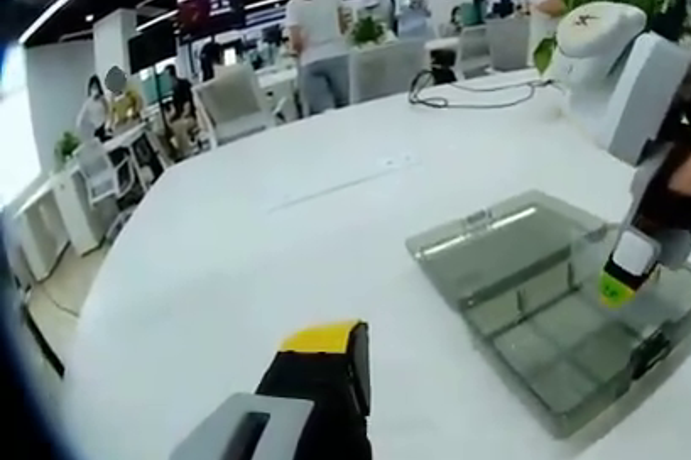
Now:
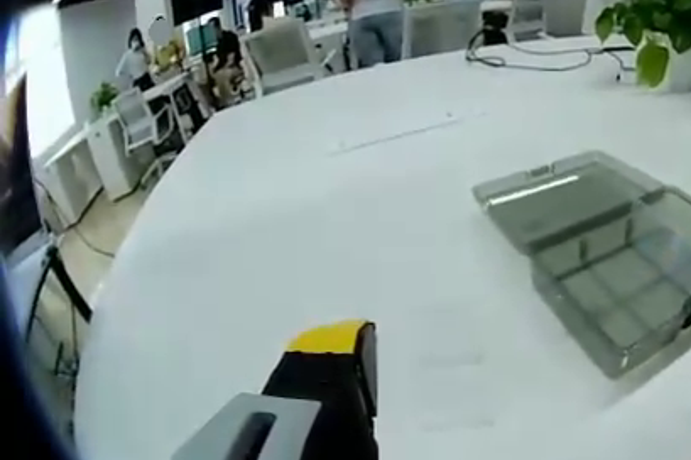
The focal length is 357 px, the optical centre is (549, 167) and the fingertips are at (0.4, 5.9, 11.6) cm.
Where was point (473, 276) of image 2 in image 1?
[410, 336]
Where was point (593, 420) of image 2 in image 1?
out of view
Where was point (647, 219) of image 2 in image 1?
[590, 260]
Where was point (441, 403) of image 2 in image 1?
out of view
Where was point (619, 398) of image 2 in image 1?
out of view
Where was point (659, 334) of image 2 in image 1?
[610, 387]
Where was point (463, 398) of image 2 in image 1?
out of view
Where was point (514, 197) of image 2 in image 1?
[449, 245]
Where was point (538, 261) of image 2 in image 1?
[470, 319]
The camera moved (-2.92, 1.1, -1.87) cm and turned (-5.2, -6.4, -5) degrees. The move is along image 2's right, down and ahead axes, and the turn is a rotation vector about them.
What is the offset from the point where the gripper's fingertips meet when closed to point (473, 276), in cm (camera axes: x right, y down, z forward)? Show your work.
In image 1: (410, 336)
Lens distortion: too large to triangulate
Estimated depth ≈ 29.1 cm
Right of the camera ≈ -6.5 cm
Down from the camera ≈ 9.4 cm
From the fingertips = (right, down, depth) − fingertips = (-6.5, 9.4, 29.1) − (0.4, 5.9, 11.6) = (-6.9, 3.5, 17.5) cm
Would the fingertips close on that exact spot? no
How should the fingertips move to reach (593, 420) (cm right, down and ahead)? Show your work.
In image 1: out of view, so can't triangulate
Estimated depth ≈ 18.1 cm
Right of the camera ≈ 2.8 cm
Down from the camera ≈ 15.8 cm
From the fingertips = (right, down, depth) − fingertips = (2.8, 15.8, 18.1) − (0.4, 5.9, 11.6) = (2.4, 9.9, 6.5) cm
Would the fingertips close on that exact spot? no
